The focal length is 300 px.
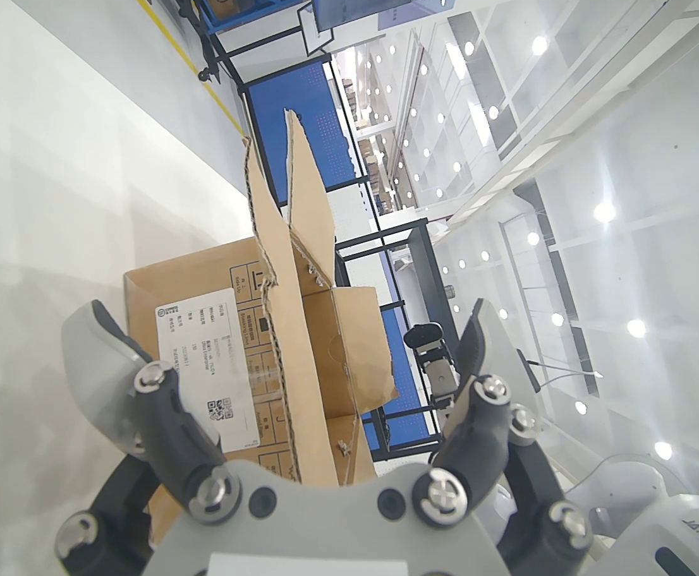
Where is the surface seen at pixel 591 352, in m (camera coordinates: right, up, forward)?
(3.649, -0.973, 4.614)

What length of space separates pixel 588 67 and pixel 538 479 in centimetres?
506.5

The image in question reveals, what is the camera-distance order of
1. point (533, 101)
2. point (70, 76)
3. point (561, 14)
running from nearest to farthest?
point (70, 76) → point (561, 14) → point (533, 101)

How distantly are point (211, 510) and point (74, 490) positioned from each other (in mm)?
203

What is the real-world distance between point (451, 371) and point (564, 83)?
494.4cm

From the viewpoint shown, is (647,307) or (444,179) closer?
(647,307)

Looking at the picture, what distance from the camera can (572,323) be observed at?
4834mm

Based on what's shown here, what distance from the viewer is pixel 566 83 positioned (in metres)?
3.735

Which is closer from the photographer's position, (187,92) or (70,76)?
(70,76)

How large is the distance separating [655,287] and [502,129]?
10.009ft

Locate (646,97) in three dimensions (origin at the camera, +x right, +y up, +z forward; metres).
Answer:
(3.349, 2.142, 3.285)

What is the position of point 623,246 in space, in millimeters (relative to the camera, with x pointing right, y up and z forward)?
(3495, 536, 3891)

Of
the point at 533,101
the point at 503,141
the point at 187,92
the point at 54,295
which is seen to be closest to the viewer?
the point at 54,295

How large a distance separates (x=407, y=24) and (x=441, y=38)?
2211 millimetres

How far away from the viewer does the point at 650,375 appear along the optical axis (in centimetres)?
387.5

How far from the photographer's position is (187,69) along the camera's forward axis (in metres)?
2.043

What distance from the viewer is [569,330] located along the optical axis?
492.3 cm

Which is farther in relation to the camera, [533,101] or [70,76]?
[533,101]

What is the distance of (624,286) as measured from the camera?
3990 millimetres

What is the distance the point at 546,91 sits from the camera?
13.179 ft

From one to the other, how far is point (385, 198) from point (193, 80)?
487.0 cm

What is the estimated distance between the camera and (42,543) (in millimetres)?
138

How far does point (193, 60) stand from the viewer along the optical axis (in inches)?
86.42
